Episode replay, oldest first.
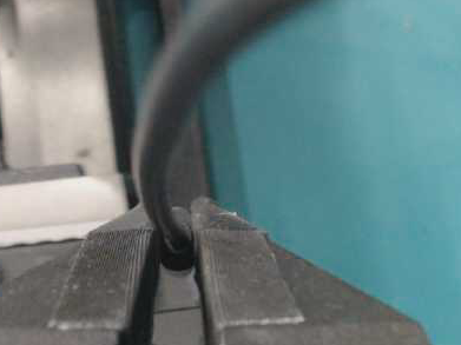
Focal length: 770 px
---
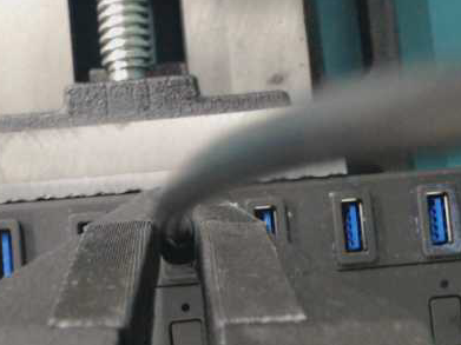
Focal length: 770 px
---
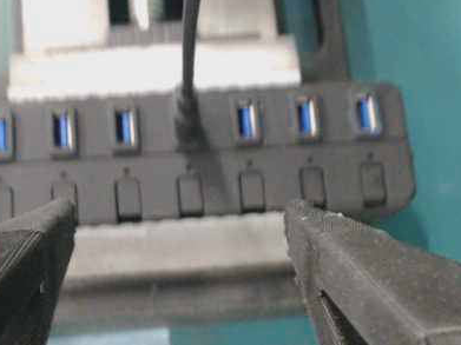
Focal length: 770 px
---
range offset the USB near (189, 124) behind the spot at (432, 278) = 14.5 centimeters
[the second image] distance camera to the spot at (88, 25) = 22.2 centimeters
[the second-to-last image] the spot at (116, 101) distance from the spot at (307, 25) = 6.4 centimeters
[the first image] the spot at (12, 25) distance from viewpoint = 24.9 centimeters
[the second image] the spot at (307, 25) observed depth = 22.2 centimeters
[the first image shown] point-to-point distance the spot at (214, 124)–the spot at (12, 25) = 8.1 centimeters
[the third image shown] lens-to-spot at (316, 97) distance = 27.0 centimeters
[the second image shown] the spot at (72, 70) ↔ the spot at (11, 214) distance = 4.9 centimeters
